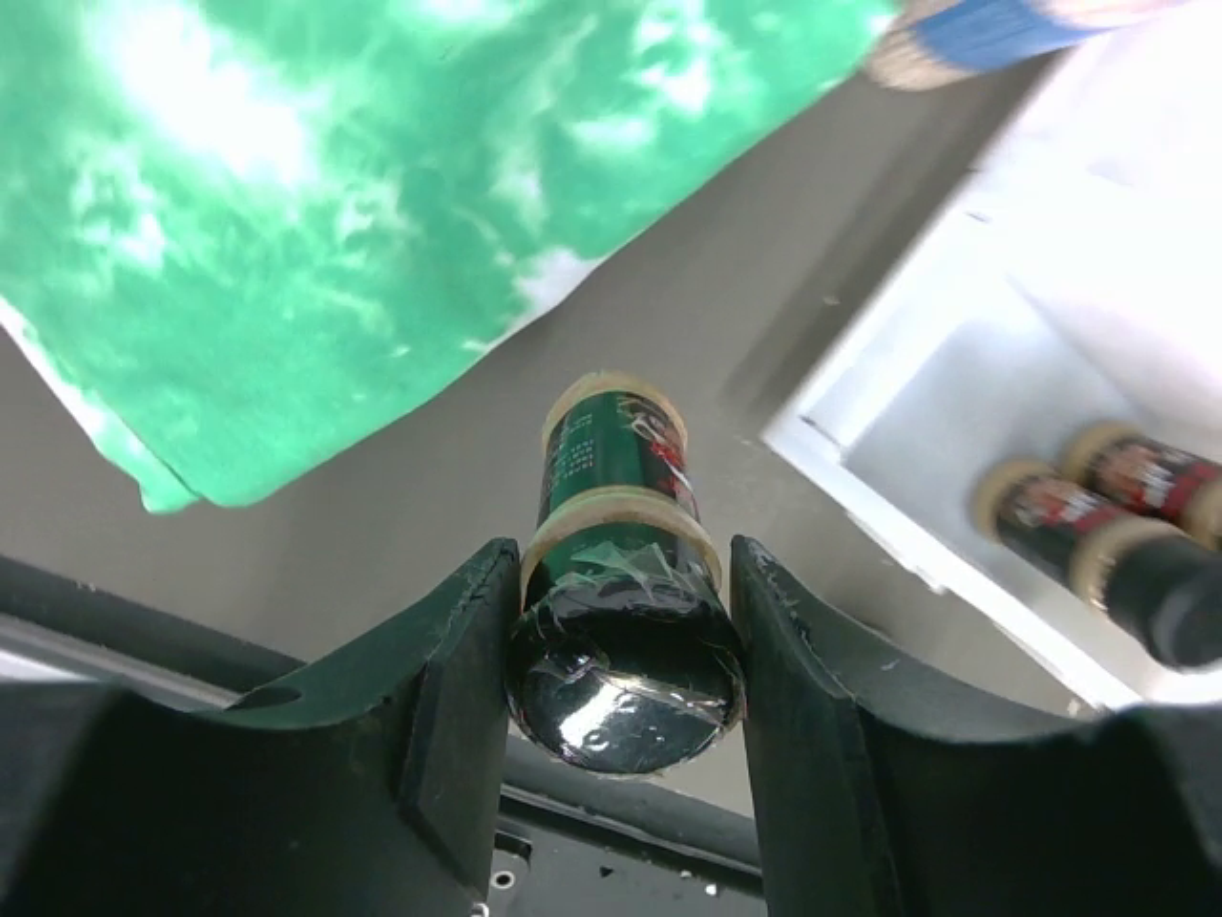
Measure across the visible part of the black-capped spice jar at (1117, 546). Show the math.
Physical size ≈ 3.4 cm
Opposite edges: (1081, 597), (1141, 515)
Size in the image = sqrt((1141 - 1081)^2 + (597 - 515)^2) = 102 px
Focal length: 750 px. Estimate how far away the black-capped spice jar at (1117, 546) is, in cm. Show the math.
Distance from the camera = focal length * physical size / size in the image = 750 * 3.4 / 102 = 25.0 cm
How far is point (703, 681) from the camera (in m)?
0.120
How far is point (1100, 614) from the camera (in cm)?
25.5
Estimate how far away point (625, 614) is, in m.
0.117
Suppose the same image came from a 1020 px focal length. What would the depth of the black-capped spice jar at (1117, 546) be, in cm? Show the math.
Distance from the camera = focal length * physical size / size in the image = 1020 * 3.4 / 102 = 34.0 cm
